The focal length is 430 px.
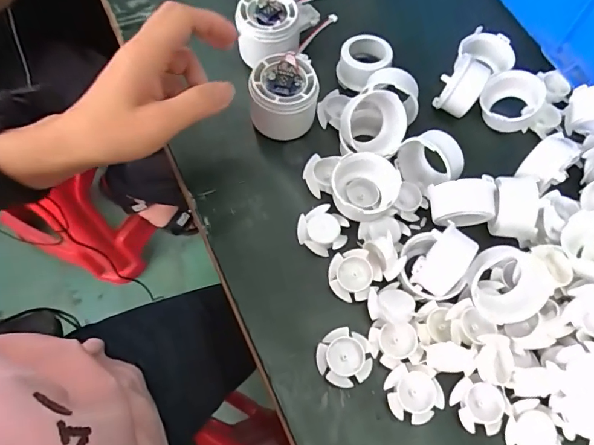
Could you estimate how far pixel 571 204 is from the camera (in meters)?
0.348

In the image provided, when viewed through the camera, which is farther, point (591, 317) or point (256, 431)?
point (256, 431)

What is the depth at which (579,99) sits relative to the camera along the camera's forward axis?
1.241 feet

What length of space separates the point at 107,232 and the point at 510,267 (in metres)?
0.828

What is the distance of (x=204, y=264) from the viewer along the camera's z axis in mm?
1170

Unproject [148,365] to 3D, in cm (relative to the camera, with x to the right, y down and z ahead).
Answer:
(-16.7, 16.3, 49.2)

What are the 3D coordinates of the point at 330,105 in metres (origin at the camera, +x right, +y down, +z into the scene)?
(0.032, -0.109, 0.408)

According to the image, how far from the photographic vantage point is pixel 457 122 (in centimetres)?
42.1

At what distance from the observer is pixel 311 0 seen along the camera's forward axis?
1.376 ft

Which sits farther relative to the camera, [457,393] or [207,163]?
[207,163]

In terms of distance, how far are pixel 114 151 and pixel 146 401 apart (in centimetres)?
27.0

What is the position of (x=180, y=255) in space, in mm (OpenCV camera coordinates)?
(-303, 87, 1148)

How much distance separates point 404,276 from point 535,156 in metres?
0.156

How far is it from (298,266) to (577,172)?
280mm

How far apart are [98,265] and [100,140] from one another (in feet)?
2.693

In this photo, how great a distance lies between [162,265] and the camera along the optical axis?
1.143 m

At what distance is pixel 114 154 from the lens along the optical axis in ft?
0.938

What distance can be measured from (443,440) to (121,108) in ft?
1.025

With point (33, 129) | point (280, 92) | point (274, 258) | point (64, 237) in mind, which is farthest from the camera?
point (64, 237)

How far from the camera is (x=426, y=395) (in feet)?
1.005

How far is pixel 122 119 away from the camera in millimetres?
274

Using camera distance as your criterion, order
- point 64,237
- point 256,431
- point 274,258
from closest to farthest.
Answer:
point 274,258 → point 256,431 → point 64,237

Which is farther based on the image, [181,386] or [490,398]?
[181,386]
